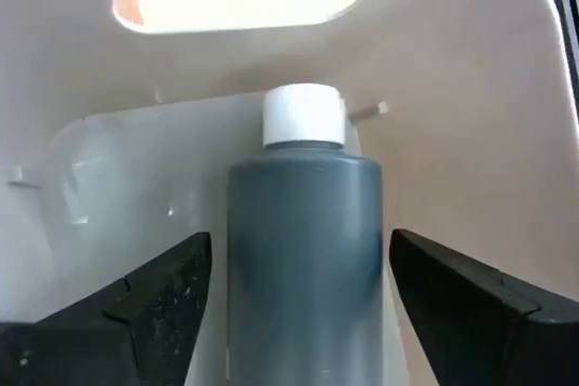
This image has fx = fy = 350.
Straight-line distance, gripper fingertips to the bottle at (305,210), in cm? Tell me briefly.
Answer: Right now, the bottle at (305,210) is 2.9 cm from the gripper tips.
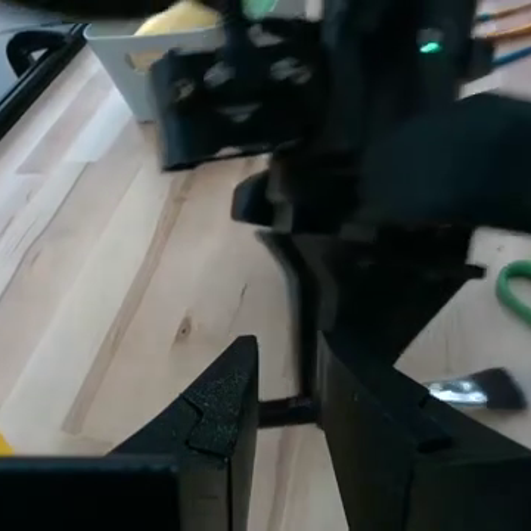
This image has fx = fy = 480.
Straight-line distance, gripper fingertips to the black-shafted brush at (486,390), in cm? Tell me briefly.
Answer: Right now, the black-shafted brush at (486,390) is 14.0 cm from the gripper tips.
